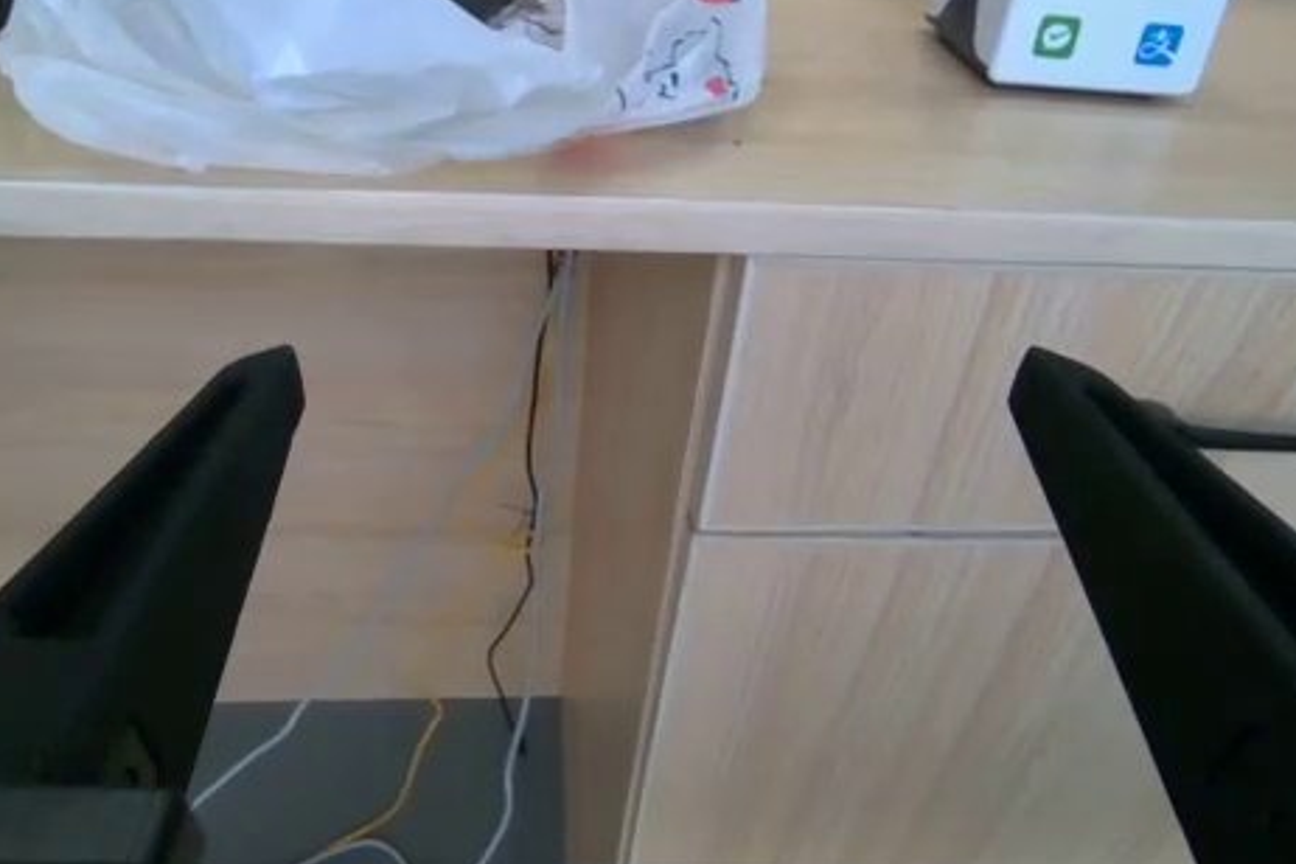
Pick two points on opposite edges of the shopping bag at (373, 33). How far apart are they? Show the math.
Physical size ≈ 27.6 cm
Edge pixels: (1, 33), (767, 33)
Apparent size = 767 - 1 = 766 px
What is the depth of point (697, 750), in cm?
51.4
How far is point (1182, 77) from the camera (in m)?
0.399
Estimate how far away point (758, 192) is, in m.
0.309
